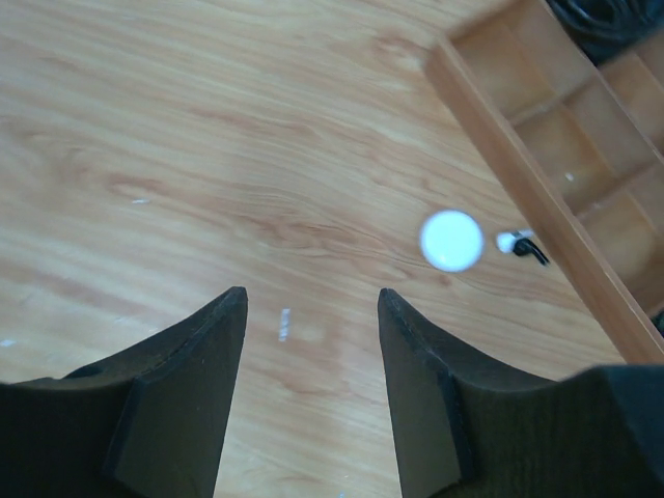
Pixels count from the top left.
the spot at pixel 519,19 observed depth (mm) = 325
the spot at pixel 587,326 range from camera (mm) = 333
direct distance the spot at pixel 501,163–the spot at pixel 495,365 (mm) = 281
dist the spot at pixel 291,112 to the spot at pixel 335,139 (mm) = 45
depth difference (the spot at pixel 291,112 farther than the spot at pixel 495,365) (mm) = 263
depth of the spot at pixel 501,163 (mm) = 326
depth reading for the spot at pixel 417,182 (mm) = 342
